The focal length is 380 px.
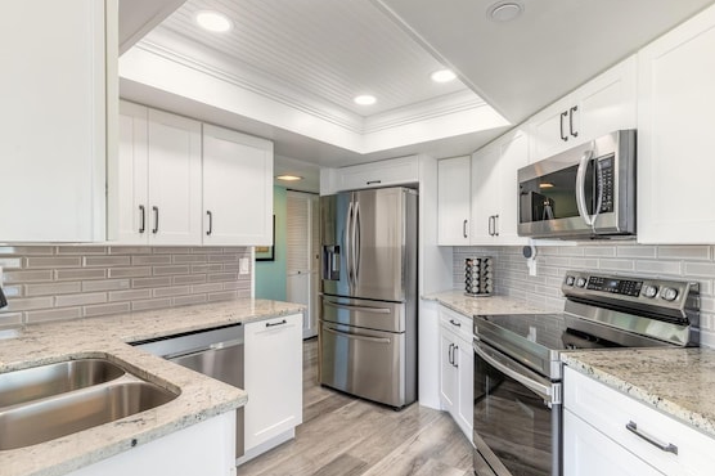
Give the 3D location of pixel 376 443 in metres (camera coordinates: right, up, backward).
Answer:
(0.13, -1.41, -2.57)

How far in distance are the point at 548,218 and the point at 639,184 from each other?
53cm

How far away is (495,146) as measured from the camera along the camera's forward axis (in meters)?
2.76

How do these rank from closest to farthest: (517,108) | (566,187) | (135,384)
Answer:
(135,384), (566,187), (517,108)

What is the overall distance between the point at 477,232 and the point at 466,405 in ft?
4.24

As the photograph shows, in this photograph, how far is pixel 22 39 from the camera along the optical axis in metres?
0.71

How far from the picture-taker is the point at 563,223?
180cm

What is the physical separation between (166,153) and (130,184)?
0.29m

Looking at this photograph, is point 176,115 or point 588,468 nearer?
point 588,468

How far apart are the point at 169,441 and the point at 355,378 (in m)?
2.57

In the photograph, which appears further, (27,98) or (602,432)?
(602,432)

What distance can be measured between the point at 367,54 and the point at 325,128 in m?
0.84

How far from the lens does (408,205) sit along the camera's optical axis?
3205mm

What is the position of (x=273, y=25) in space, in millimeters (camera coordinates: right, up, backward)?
(-407, 1035, -1875)

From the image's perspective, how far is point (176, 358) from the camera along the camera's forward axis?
198 cm

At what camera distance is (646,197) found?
143 cm

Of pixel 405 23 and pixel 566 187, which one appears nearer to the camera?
pixel 405 23

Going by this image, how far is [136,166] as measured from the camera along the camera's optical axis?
2208 mm

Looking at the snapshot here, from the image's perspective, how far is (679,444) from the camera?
946mm

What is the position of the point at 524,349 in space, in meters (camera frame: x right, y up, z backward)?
(0.74, -0.50, -1.65)

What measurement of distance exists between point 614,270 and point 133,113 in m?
2.78

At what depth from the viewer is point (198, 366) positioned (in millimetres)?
2055

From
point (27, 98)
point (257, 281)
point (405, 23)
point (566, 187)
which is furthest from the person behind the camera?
point (257, 281)
